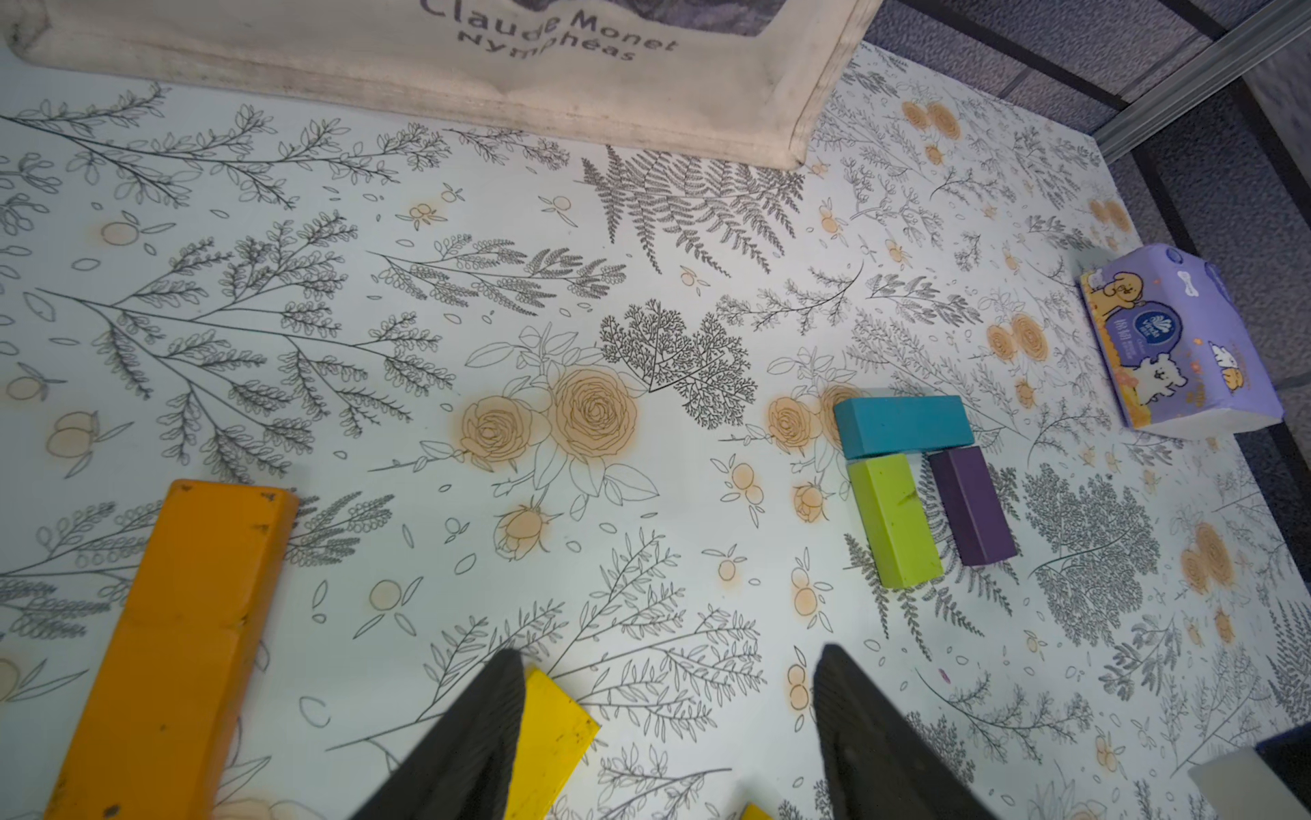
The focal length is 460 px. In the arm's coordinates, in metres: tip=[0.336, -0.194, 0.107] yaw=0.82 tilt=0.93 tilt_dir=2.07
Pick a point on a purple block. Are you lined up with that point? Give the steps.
Purple block: at (985, 544)
Spot straight below the gripper: (567, 644)
Offset right in the image ≈ 0.220 m
Offset up in the image ≈ 0.040 m
Image right, in the arm's axes = (cos(yaw), sin(yaw)) = (cos(0.82), sin(0.82)) = (0.682, 0.731)
Image up, in the arm's axes = (-sin(yaw), cos(yaw)) = (-0.731, 0.682)
Move = offset right * image right + offset up * image up = 0.220 * (0.682, 0.731) + 0.040 * (-0.731, 0.682) = (0.121, 0.188) m
New position = tip + move = (0.336, -0.194) + (0.121, 0.188) = (0.457, -0.006) m
Distance to move = sqrt(0.121^2 + 0.188^2) = 0.224 m
Lined up (within 0.02 m)? 0.224 >= 0.02, so no
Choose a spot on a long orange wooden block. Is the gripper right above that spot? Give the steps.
Long orange wooden block: at (143, 764)
Spot straight below the gripper: (567, 644)
Offset right in the image ≈ -0.108 m
Offset up in the image ≈ -0.023 m
Image right, in the arm's axes = (cos(yaw), sin(yaw)) = (cos(0.82), sin(0.82)) = (0.682, 0.731)
Image up, in the arm's axes = (-sin(yaw), cos(yaw)) = (-0.731, 0.682)
Move = offset right * image right + offset up * image up = -0.108 * (0.682, 0.731) + (-0.023) * (-0.731, 0.682) = (-0.057, -0.095) m
New position = tip + move = (0.336, -0.194) + (-0.057, -0.095) = (0.279, -0.289) m
Distance to move = sqrt((-0.057)^2 + (-0.095)^2) = 0.111 m
Lined up (within 0.02 m)? 0.111 >= 0.02, so no
